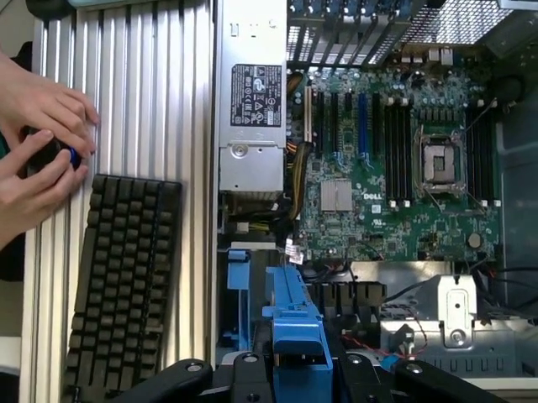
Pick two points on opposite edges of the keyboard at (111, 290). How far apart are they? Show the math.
Actual size: about 12.1 cm
Opposite edges: (78, 286), (166, 299)
Size in pixels = sqrt((166 - 78)^2 + (299 - 286)^2) = 89 px
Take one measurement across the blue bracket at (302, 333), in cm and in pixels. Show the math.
Actual size: about 1.8 cm
Opposite edges: (272, 338), (324, 330)
Size in pixels = sqrt((324 - 272)^2 + (338 - 330)^2) = 53 px
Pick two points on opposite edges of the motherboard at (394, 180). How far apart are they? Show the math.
Actual size: about 28.9 cm
Opposite edges: (394, 65), (394, 260)
Size in pixels = 260 - 65 = 195 px
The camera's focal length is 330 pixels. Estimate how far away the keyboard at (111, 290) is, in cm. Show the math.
Distance = focal length * actual size / size in pixels = 330 * 12.1 / 89 = 44.9 cm
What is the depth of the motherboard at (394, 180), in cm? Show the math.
Distance = focal length * actual size / size in pixels = 330 * 28.9 / 195 = 48.9 cm
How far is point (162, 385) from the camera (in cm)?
8.5
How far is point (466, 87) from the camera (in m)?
0.496
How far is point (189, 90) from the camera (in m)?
0.500
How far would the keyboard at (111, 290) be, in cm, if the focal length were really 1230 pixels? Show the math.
Distance = focal length * actual size / size in pixels = 1230 * 12.1 / 89 = 167.2 cm
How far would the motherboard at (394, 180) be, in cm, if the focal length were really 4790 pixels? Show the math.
Distance = focal length * actual size / size in pixels = 4790 * 28.9 / 195 = 709.9 cm
